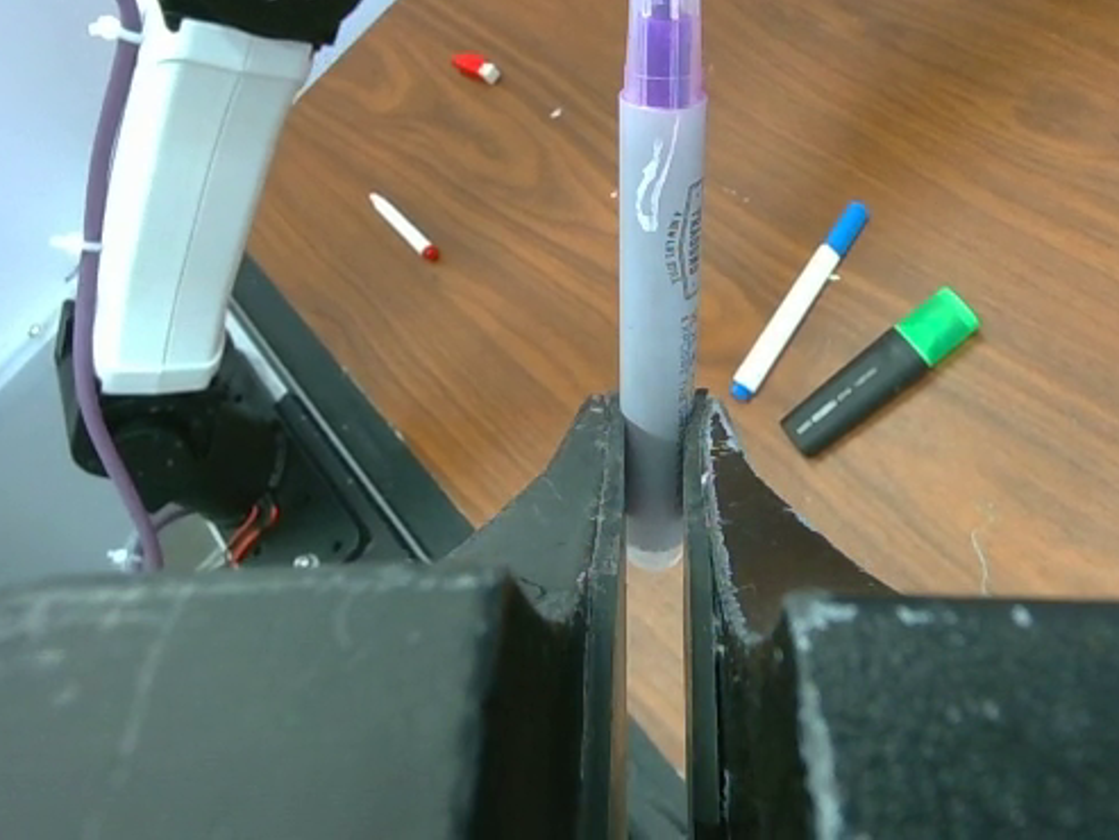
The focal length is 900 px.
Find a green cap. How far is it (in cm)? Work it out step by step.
Location: (943, 323)
Edges: (912, 348), (964, 304)
Size in the image = sqrt((964 - 912)**2 + (348 - 304)**2) = 68 px
Actual size ~ 3.3 cm
Distance = focal length * actual size / size in the image = 900 * 3.3 / 68 = 43.7 cm
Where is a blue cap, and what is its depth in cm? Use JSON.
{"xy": [856, 214], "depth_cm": 47.6}
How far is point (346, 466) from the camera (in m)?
0.53
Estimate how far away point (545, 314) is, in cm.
53.1
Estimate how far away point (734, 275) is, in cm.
49.6
